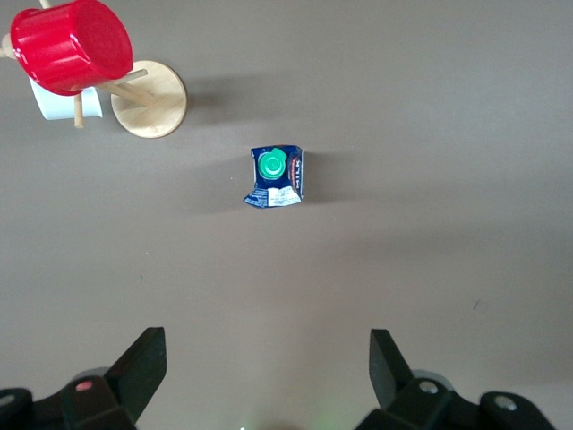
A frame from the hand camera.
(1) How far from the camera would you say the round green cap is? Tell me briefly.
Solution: 40.4 cm or so.
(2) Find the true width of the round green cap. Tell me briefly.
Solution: Close to 3.1 cm.
